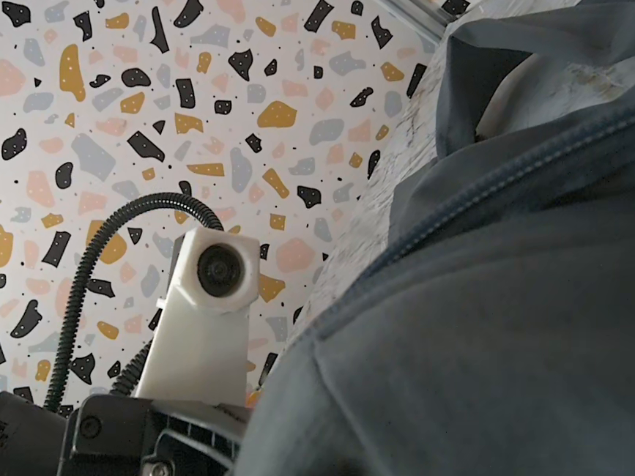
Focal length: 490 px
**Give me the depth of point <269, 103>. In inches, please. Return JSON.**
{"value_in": 30.3}

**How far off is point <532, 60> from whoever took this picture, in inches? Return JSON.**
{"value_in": 19.5}

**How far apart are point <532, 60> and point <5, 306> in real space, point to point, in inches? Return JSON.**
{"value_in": 28.7}

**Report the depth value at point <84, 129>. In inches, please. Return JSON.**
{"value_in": 27.6}

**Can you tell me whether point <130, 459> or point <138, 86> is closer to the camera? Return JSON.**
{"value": "point <130, 459>"}

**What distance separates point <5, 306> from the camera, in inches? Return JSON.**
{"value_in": 26.6}

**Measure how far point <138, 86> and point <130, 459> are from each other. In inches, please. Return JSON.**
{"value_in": 25.9}

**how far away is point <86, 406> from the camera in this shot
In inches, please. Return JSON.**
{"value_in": 6.5}

